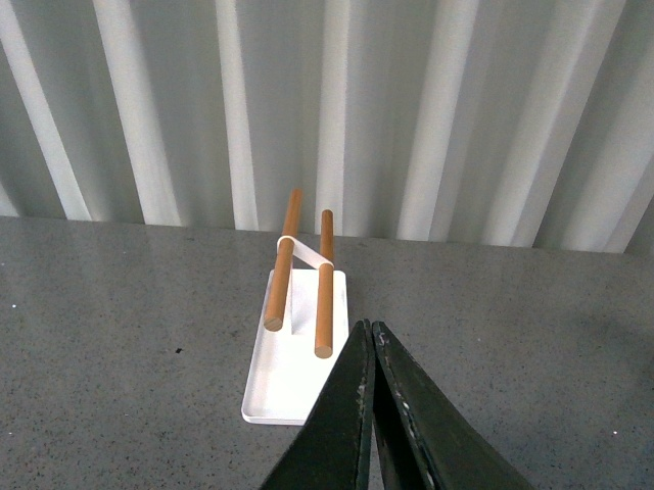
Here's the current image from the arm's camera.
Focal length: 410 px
**Determine whether the desktop near <123, 305> is located at a distance greater than 1200 millimetres from the camera.**
No.

**What's the z-distance of pixel <255, 307> from the camera in millimeters?**
About 531 millimetres.

**Estimate the camera's range to pixel <556, 309>. Use millimeters.**
About 560 millimetres.

